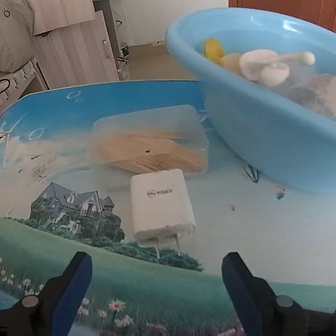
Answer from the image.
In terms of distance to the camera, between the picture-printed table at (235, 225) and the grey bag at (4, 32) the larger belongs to the grey bag.
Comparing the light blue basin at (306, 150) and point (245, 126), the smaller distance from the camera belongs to the light blue basin at (306, 150).
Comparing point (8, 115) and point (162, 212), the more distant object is point (8, 115).
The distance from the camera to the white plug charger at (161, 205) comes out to 5.4 inches.
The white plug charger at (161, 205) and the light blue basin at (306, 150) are 3.6 inches apart.
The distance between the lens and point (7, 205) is 7.0 inches.
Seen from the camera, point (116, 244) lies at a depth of 5.9 inches.
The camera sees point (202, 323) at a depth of 4.4 inches.
